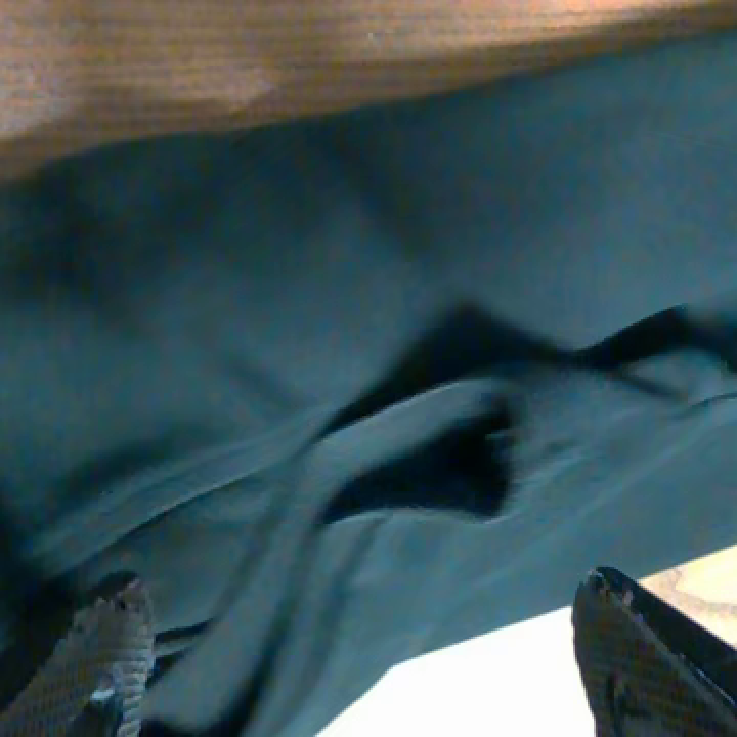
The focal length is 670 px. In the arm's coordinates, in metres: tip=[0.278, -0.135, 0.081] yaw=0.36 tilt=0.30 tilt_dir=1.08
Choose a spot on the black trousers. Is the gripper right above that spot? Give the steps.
Black trousers: at (381, 389)
Going straight down, the gripper lands at: (289, 419)
Offset right in the picture ≈ 0.025 m
Offset up in the picture ≈ 0.007 m
Picture right, in the arm's axes = (cos(yaw), sin(yaw)) = (cos(0.36), sin(0.36)) = (0.936, 0.352)
Picture up, in the arm's axes = (-sin(yaw), cos(yaw)) = (-0.352, 0.936)
Move = offset right * picture right + offset up * picture up = 0.025 * (0.936, 0.352) + 0.007 * (-0.352, 0.936) = (0.021, 0.015) m
Target = tip + move = (0.278, -0.135) + (0.021, 0.015) = (0.299, -0.120) m
Length of the move = sqrt(0.021^2 + 0.015^2) = 0.026 m
Lined up (within 0.02 m)? 0.026 >= 0.02, so no
